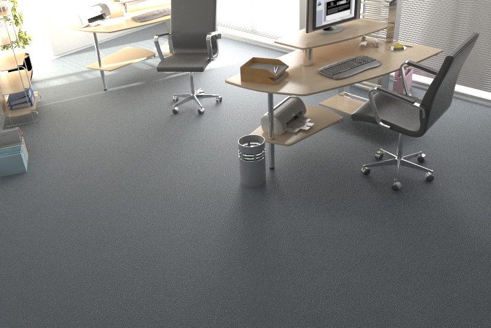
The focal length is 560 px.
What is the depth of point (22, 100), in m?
6.311
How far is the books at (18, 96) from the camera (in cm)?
631.5
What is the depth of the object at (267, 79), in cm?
445.5
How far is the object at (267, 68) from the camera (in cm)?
442.3
